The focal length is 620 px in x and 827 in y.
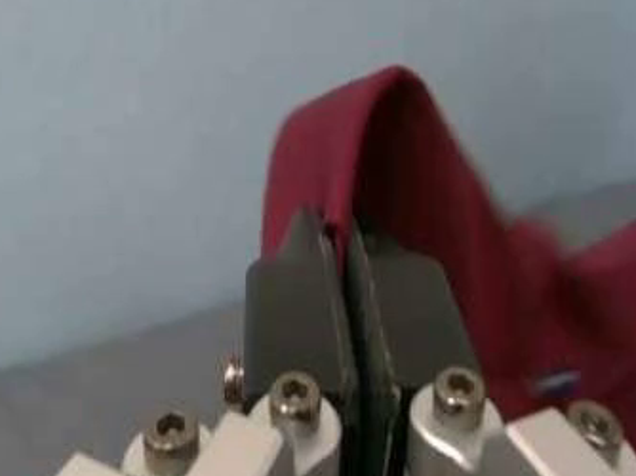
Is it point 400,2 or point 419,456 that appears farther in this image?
point 400,2

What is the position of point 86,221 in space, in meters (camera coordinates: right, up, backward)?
(-0.215, 0.011, -0.557)

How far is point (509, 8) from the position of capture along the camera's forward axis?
0.613 m

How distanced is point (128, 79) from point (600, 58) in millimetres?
485

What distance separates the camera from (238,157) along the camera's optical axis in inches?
22.91

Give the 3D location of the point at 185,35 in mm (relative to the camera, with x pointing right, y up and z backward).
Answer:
(-114, 130, -522)

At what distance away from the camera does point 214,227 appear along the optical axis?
60.2 centimetres

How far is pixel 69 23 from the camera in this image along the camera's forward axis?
1.601ft

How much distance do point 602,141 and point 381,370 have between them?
0.694 meters

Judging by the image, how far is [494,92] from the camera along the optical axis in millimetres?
646

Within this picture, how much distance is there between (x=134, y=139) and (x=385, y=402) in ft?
1.583

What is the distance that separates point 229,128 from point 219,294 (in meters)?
0.137

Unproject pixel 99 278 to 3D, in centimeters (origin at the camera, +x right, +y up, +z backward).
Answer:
(-21.2, -3.0, -58.3)

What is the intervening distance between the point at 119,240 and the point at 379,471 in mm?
511

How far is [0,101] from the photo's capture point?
493mm

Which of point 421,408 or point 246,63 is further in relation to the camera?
point 246,63

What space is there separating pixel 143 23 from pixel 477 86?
0.331 meters

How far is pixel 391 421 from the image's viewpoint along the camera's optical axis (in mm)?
102

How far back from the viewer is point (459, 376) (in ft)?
0.326

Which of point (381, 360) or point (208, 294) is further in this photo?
point (208, 294)

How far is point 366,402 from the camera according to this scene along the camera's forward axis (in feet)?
0.344
